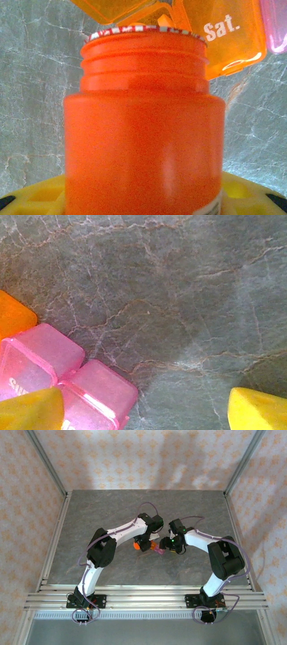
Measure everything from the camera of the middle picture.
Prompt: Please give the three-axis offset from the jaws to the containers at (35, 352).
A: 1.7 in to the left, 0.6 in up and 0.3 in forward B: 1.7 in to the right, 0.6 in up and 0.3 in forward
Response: A: 1.7 in to the left, 0.6 in up and 0.3 in forward

